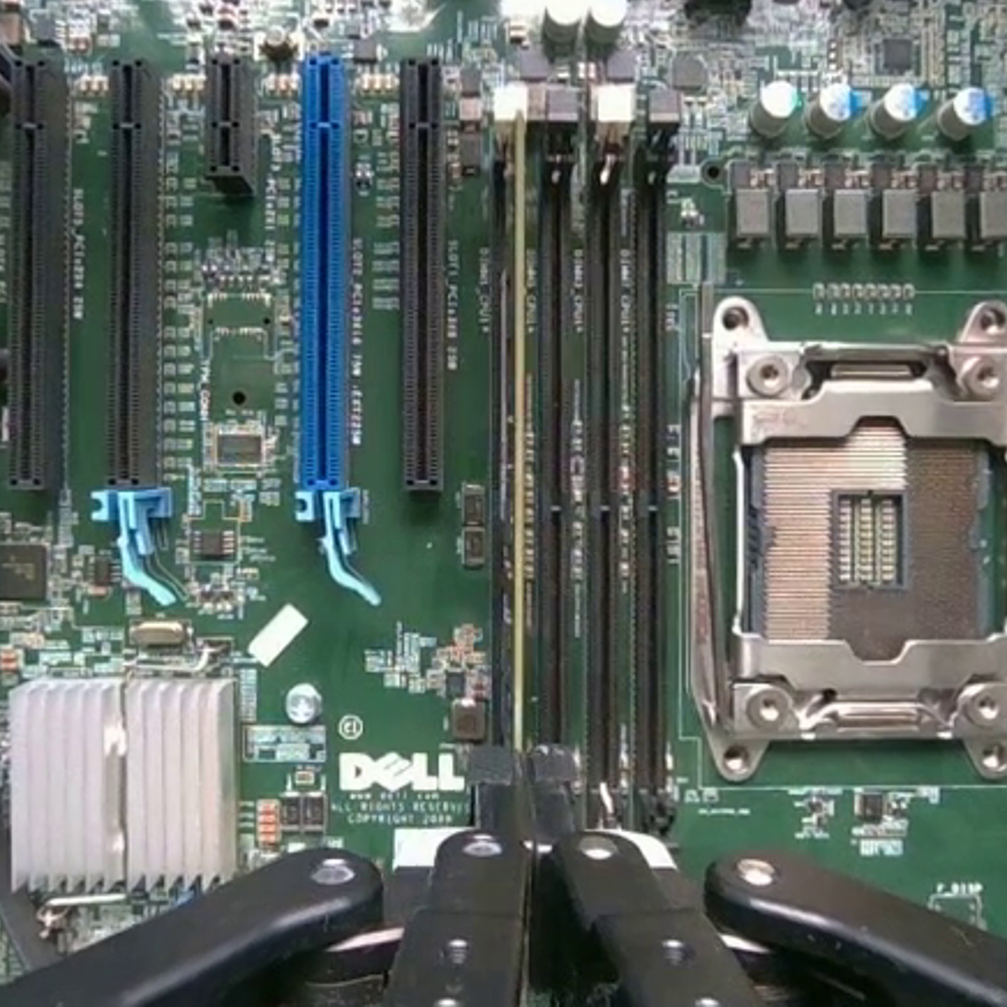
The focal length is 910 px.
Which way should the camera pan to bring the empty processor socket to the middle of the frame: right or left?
right
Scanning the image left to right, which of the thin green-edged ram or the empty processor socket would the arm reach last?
the empty processor socket
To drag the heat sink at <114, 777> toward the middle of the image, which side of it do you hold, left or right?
right
